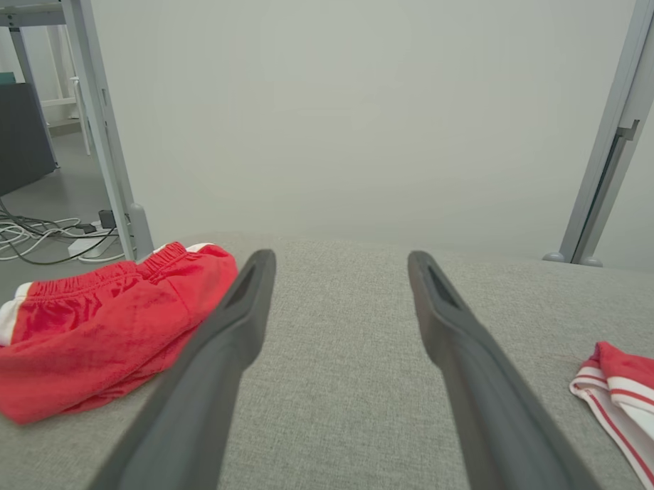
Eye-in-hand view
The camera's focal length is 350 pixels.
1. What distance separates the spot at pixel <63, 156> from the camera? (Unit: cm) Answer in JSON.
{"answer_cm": 218}
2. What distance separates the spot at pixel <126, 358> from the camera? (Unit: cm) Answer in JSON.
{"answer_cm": 23}
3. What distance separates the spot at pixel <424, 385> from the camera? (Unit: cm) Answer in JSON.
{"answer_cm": 23}
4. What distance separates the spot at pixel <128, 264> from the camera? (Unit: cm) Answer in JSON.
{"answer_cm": 27}
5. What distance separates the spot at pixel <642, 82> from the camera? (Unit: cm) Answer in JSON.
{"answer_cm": 50}
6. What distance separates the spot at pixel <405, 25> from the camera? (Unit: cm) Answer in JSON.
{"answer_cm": 55}
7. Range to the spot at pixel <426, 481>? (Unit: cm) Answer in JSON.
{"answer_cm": 18}
